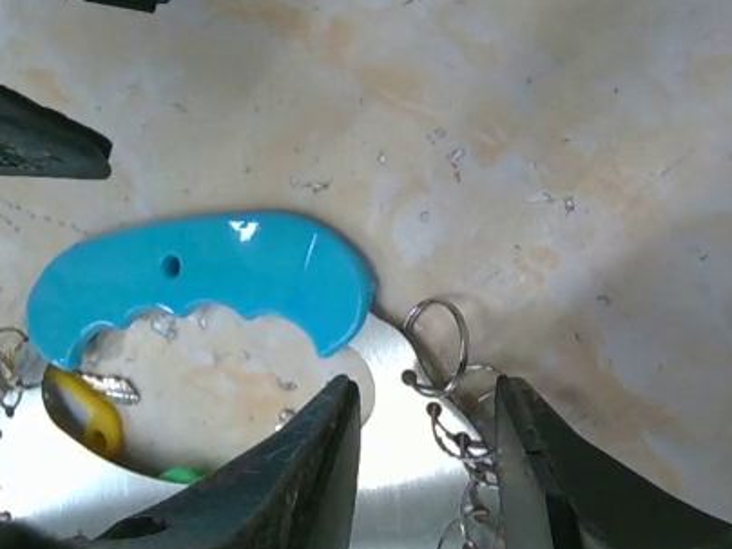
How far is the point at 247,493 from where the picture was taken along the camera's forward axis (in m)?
0.086

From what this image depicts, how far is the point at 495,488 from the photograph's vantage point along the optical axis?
6.60 inches

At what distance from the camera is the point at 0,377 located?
0.252m

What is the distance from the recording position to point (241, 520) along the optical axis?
0.076m

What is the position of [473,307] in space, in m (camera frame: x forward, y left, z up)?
(0.165, -0.025, -0.008)

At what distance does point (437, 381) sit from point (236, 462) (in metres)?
0.082

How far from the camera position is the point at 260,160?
0.622 ft

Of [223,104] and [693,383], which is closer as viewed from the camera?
[693,383]

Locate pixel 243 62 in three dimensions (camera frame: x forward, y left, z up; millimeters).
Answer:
(188, 31, 55)

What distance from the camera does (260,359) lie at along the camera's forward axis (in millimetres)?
198

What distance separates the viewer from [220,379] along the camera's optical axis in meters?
0.205

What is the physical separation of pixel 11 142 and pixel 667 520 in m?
0.117

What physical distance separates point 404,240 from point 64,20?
12.5 centimetres

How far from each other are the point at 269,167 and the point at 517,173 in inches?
2.63

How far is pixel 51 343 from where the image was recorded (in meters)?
0.223

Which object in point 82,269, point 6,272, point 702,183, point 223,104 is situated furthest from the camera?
point 6,272

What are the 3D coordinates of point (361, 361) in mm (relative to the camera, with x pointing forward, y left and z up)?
(181, 1, -22)

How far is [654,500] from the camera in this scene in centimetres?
7.8

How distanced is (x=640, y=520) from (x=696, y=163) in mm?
91

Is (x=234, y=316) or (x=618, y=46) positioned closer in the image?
(x=618, y=46)

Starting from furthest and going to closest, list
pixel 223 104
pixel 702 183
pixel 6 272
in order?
pixel 6 272, pixel 223 104, pixel 702 183

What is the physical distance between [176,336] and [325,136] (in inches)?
2.96

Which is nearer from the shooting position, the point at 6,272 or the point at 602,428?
the point at 602,428
